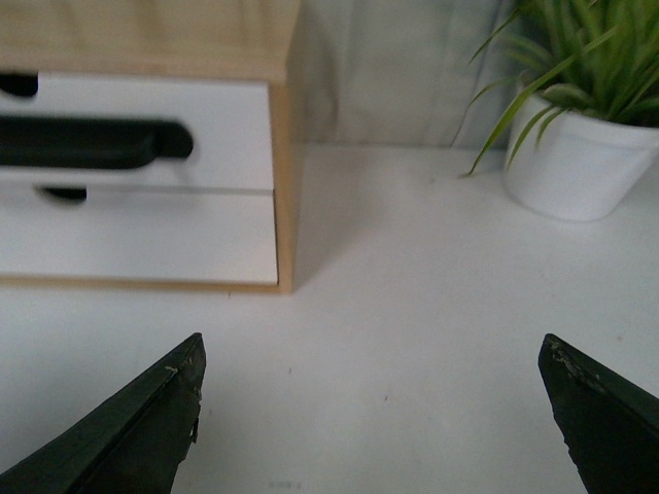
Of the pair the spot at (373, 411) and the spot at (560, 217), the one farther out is the spot at (560, 217).
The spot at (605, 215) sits fifty centimetres from the camera.
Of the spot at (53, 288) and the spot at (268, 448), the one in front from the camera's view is the spot at (268, 448).
